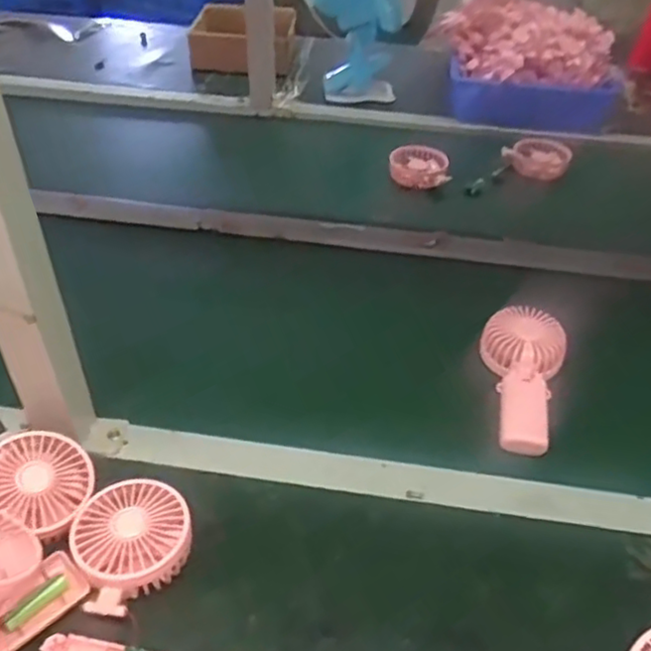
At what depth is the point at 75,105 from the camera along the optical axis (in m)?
1.299

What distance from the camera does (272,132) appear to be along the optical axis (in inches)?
46.79

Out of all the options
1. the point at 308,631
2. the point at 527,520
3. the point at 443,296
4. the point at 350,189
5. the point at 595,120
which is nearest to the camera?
the point at 308,631

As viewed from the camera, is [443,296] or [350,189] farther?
[350,189]

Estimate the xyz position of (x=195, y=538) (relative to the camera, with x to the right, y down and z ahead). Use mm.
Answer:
(-105, 173, 545)

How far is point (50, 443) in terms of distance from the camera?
1.869 feet

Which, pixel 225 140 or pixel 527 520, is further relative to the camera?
pixel 225 140

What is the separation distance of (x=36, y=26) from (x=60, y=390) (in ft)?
4.622

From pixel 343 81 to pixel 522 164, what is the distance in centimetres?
40.2

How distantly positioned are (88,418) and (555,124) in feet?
3.379

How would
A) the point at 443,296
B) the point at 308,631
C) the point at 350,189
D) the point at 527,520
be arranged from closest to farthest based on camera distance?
the point at 308,631
the point at 527,520
the point at 443,296
the point at 350,189

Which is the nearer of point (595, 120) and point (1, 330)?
point (1, 330)

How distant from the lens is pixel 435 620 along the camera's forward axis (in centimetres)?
50.4

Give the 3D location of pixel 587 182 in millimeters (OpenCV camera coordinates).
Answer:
(557, -304, 1425)

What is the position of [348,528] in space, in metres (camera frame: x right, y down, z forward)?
(0.019, 0.170, 0.562)

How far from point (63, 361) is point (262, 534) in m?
0.221

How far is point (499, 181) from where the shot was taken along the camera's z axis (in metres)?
1.112

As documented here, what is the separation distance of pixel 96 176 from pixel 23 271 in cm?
88.4

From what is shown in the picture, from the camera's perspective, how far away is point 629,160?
4.322 feet

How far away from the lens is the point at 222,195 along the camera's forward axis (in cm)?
124.4

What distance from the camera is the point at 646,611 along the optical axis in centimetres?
50.4

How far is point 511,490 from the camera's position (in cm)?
59.2

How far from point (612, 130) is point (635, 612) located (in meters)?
1.048
